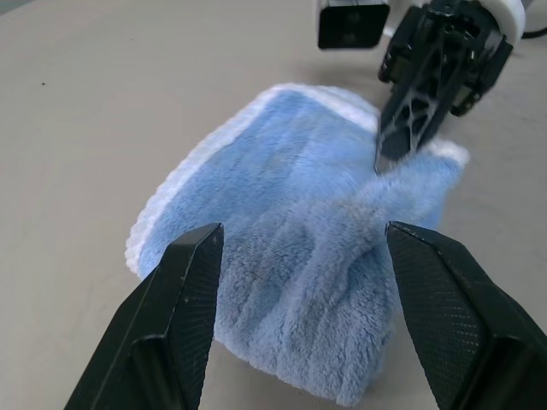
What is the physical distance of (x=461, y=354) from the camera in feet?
0.215

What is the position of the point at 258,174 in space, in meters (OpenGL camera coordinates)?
(-0.007, 0.016, -0.167)

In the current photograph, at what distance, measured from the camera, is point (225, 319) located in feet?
0.412

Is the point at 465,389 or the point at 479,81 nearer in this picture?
the point at 465,389

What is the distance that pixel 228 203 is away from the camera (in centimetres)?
15.6

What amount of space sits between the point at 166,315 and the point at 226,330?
0.067 m

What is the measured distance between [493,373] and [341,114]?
0.156m

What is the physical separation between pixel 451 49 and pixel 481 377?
0.160 meters

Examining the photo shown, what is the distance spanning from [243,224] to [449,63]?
130mm

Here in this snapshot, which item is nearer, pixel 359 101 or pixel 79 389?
pixel 79 389

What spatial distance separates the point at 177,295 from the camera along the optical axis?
66 millimetres

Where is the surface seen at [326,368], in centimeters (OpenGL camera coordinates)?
(1.8, -5.5, -11.3)

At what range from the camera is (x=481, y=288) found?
6.7 cm

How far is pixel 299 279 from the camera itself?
12.4 centimetres

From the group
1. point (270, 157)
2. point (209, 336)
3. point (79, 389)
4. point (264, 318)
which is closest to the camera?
point (79, 389)

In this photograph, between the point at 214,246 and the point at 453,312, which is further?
the point at 214,246

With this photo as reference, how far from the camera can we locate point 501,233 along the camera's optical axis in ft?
0.552

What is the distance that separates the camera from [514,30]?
0.560 ft

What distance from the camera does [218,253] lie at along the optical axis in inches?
3.91

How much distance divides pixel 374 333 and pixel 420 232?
1.74 inches

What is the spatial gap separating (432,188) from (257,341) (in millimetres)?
99

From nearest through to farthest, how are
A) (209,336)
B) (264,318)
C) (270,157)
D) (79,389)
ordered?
(79,389)
(209,336)
(264,318)
(270,157)

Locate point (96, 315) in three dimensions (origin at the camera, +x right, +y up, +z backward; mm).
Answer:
(-95, -58, -178)
